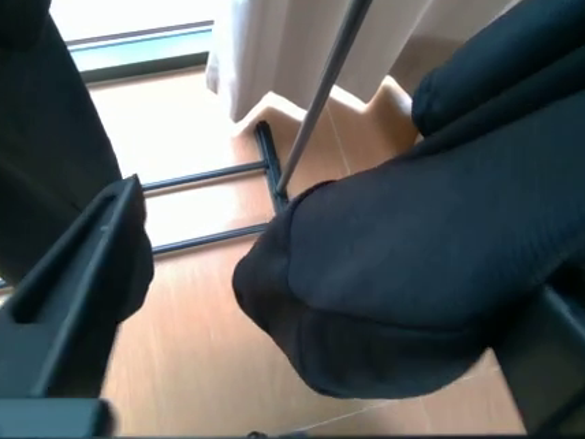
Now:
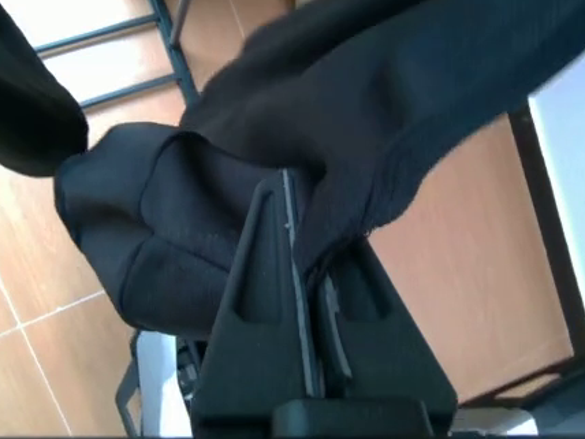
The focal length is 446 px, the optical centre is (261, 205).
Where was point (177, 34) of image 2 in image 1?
[284, 182]
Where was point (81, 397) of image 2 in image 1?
out of view
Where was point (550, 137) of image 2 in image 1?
out of view
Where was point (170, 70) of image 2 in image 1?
[272, 216]
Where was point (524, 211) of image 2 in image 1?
out of view
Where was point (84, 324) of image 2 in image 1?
out of view
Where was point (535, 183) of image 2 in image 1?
out of view
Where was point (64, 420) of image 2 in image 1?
out of view
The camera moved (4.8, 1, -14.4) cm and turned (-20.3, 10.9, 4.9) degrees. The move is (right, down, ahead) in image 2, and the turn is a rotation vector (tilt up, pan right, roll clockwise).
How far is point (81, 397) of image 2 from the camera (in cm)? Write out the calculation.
In image 1: out of view, so can't triangulate
Estimated depth ≈ 112.8 cm
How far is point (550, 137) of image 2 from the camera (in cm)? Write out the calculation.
In image 1: out of view, so can't triangulate
Estimated depth ≈ 135.2 cm
